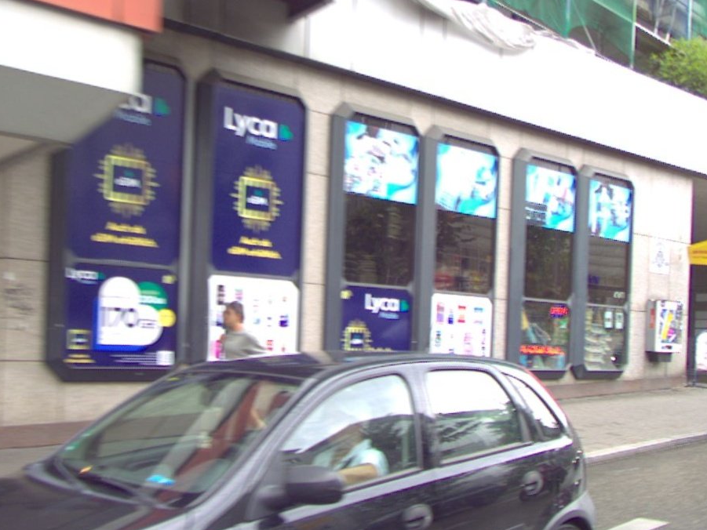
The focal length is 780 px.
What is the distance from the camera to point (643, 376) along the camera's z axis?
16438mm

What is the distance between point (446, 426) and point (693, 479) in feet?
16.8

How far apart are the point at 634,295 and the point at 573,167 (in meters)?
2.91

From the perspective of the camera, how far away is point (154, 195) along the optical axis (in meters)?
9.32

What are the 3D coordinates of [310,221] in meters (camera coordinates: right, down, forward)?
(-0.63, -0.58, 11.07)

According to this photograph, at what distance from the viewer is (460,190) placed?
42.3ft

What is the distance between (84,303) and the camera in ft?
28.5

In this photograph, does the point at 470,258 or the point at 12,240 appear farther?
the point at 470,258

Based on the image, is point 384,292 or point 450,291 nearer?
point 384,292

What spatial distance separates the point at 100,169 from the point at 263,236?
2.38 metres

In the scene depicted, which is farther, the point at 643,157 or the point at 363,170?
the point at 643,157

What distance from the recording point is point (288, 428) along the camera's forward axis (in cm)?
420

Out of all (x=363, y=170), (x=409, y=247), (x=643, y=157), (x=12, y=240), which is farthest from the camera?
(x=643, y=157)

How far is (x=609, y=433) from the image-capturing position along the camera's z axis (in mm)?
11005

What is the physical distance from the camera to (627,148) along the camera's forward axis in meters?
16.2

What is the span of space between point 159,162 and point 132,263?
1.27m

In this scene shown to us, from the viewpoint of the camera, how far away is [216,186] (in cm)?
993

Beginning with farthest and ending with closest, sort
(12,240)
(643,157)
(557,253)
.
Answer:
(643,157)
(557,253)
(12,240)

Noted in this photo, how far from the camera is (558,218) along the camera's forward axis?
14.5m

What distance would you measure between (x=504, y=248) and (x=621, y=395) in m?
3.86

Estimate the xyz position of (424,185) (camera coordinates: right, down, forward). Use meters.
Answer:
(1.06, -1.18, 12.51)

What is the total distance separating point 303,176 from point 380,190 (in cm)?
140

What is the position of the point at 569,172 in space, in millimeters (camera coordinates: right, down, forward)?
(3830, -1573, 14793)
